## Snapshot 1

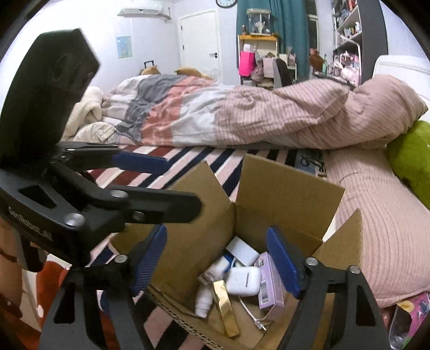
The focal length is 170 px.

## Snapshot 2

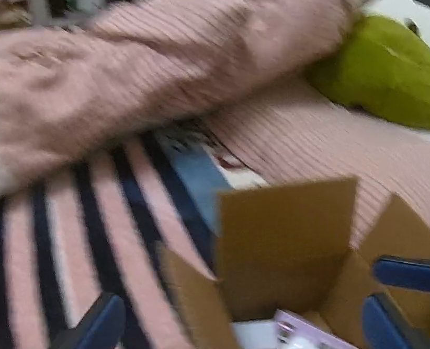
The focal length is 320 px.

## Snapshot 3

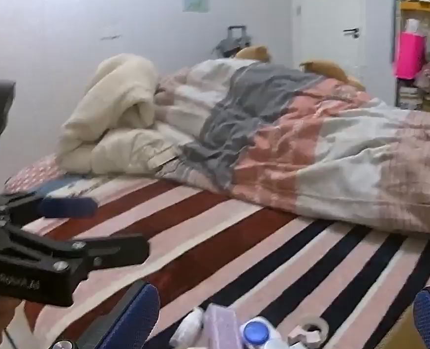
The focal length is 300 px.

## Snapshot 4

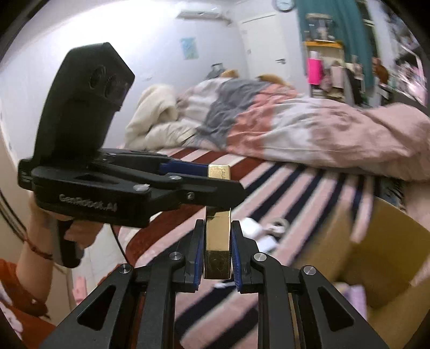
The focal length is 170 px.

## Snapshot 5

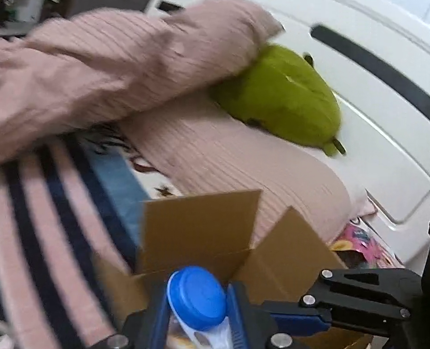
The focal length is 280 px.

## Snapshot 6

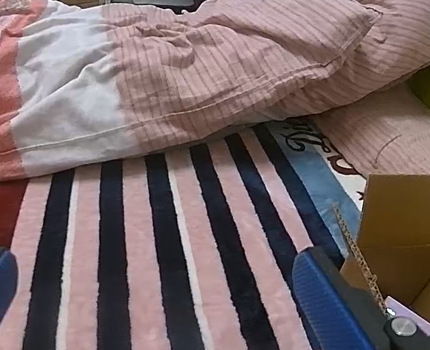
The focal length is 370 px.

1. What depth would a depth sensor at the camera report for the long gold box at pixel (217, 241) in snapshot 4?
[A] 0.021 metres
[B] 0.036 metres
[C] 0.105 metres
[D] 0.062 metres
C
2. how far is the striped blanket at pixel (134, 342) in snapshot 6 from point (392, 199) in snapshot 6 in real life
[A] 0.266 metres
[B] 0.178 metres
A
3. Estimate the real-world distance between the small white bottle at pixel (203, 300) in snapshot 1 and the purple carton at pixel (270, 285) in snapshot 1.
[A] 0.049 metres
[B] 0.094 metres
B
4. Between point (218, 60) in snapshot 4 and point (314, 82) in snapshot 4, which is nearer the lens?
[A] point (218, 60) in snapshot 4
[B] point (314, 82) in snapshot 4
B
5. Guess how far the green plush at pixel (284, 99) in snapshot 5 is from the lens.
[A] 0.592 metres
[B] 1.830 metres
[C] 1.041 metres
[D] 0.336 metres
A
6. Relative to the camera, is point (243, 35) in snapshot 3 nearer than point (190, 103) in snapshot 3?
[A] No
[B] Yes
A
